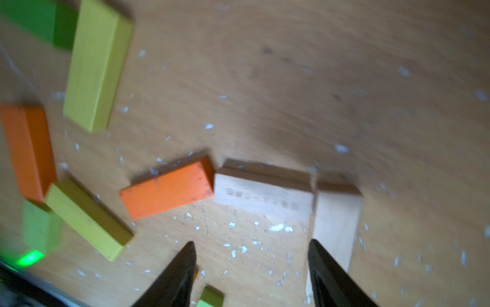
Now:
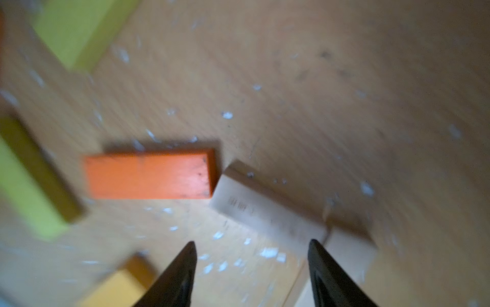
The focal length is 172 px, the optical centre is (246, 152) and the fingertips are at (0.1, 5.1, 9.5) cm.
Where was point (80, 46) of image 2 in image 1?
[94, 114]
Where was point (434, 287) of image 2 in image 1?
[436, 216]
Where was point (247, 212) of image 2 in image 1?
[245, 198]
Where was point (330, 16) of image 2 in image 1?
[261, 19]
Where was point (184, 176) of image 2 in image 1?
[189, 184]
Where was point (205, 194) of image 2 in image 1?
[209, 193]
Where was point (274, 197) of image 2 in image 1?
[263, 179]
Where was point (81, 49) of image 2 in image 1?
[95, 115]
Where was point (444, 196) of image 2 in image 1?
[414, 131]
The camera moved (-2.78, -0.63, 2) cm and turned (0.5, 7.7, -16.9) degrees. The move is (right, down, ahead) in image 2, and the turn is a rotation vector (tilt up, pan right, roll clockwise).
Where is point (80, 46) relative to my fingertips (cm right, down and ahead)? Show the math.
Match in image 1: (94, 114)
Lens distortion: small, but non-square pixels can throw off triangulation
Estimated depth ≈ 9.9 cm
Right of the camera ≈ -9.6 cm
Down from the camera ≈ -5.7 cm
Offset = (right, down, depth) − fingertips = (-9.6, -5.7, 9.9) − (0.1, 5.1, 9.5) = (-9.7, -10.8, 0.4) cm
Between the fingers? no
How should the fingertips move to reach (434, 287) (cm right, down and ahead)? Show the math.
Match in image 1: (436, 216)
Lens distortion: small
With the camera's turn undone = (436, 216) rotated by (-0.5, -7.7, 16.9) degrees = (369, 254)
Disparity in x = 369 − 434 = -65 px
Pixels from centre = 369 − 246 = 123 px
Depth = (focal length × move right − pixels from centre × move ahead) ÷ disparity = (172 × (-2.78) − 123 × 2) ÷ (-65) = (-478.16 − 246) ÷ (-65) = -724.16 ÷ (-65) = 11.1 cm
Right of the camera ≈ 12.2 cm
Down from the camera ≈ 8.2 cm
Offset = (right, down, depth) − fingertips = (12.2, 8.2, 11.1) − (0.1, 5.1, 9.5) = (12.1, 3.1, 1.6) cm
Between the fingers? no
